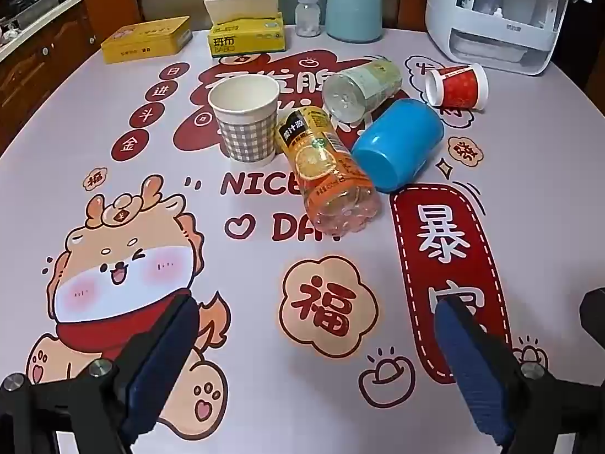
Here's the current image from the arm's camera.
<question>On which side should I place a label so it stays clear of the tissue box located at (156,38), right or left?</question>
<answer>Right.</answer>
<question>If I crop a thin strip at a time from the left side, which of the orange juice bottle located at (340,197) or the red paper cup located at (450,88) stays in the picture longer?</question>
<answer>The red paper cup.</answer>
